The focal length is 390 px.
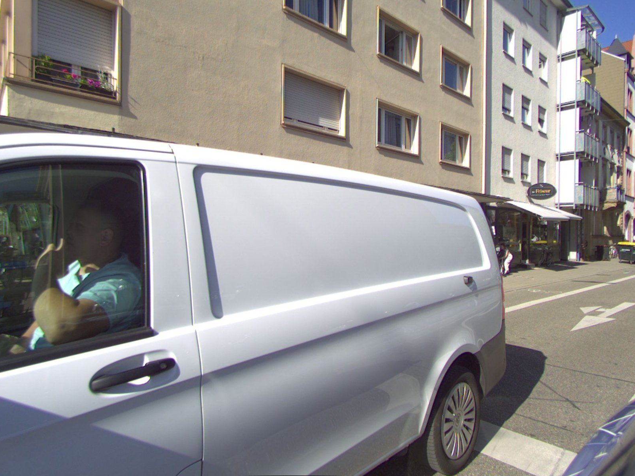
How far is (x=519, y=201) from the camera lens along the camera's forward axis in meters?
18.0

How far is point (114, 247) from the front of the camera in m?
1.44

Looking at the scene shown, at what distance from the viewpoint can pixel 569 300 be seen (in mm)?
10178

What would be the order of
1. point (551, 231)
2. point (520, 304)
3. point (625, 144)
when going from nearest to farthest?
point (520, 304)
point (551, 231)
point (625, 144)

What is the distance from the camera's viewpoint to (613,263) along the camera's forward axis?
23952mm

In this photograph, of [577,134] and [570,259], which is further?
[570,259]

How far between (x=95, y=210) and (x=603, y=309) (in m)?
10.1

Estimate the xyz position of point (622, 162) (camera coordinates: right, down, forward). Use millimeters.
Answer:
(24537, -5883, 33357)

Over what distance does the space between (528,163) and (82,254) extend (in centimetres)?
2251

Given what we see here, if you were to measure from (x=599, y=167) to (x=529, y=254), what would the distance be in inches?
554

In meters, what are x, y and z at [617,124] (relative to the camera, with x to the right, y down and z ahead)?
(23.57, -8.65, 32.46)

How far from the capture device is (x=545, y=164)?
22.1 meters

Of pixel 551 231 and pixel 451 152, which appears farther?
pixel 551 231

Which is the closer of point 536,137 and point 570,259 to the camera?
point 536,137

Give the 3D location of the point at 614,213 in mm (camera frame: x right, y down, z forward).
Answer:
(22965, -1868, 32000)

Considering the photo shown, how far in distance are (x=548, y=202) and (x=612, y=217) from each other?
44.9 feet

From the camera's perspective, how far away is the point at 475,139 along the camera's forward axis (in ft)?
54.2

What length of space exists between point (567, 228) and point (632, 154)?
15613 millimetres

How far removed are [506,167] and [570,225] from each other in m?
10.4

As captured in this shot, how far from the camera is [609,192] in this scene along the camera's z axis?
29765 mm

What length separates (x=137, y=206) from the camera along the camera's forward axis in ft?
4.86

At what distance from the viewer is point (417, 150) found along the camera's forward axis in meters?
13.8

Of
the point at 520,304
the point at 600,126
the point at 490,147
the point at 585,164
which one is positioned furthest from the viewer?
the point at 600,126
